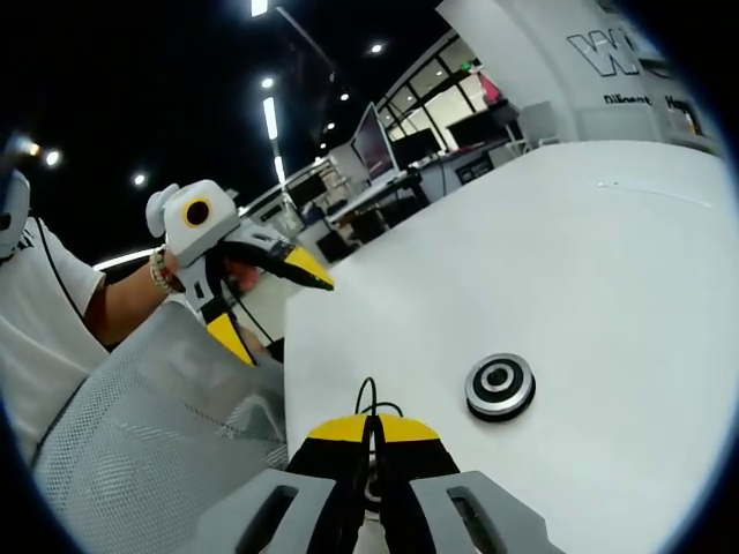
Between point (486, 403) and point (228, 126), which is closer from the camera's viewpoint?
point (486, 403)

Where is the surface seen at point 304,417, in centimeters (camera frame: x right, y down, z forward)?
(-6.5, 11.9, 20.3)

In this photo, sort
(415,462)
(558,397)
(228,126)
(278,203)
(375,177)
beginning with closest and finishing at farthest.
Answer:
(415,462), (558,397), (375,177), (228,126), (278,203)

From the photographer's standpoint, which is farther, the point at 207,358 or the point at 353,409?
the point at 207,358

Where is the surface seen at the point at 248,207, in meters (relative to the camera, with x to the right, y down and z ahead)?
(-2.547, -1.726, 4.339)

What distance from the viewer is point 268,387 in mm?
277

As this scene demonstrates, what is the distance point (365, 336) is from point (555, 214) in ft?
1.042

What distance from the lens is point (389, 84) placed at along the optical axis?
2881mm

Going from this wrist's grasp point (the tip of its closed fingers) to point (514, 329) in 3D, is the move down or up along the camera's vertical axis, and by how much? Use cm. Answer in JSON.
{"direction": "up", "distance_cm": 3.2}

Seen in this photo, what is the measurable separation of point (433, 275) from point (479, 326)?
0.126 metres

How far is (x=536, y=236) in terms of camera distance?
25.2 cm

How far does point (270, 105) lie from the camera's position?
77.05 inches

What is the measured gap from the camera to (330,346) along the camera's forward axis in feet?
0.946

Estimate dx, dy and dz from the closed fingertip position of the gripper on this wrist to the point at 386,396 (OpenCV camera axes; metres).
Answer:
(0.007, 0.022, 0.056)

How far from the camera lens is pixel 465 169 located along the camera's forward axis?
1828mm

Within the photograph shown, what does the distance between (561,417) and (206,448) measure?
0.273m

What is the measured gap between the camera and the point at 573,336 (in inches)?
5.04

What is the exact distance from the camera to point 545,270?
0.197 metres

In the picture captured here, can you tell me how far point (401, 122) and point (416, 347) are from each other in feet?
15.910

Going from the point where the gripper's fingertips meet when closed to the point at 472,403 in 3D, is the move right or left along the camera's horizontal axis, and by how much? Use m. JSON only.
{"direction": "right", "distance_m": 0.053}

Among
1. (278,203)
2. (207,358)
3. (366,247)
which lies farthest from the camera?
(278,203)

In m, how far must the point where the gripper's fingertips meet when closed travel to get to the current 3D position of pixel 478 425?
0.063

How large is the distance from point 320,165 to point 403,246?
4.719 meters

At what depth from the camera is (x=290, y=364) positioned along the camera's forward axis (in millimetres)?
303

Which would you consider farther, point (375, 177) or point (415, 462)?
point (375, 177)

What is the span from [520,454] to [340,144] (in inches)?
212.23

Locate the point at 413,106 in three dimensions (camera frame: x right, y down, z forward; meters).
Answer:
(0.730, -3.291, 3.398)
